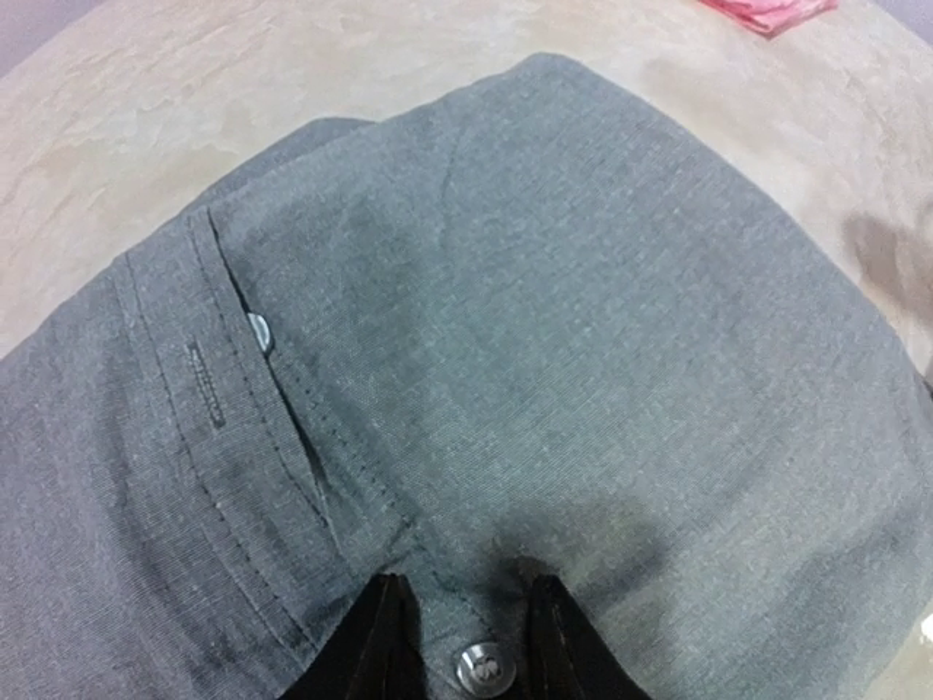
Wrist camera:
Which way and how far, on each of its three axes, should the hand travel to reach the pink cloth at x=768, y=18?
0.168 meters to the right, 0.167 meters up and 0.193 meters forward

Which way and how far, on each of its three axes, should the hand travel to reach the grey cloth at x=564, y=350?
0.021 meters to the right, 0.041 meters up and 0.033 meters forward

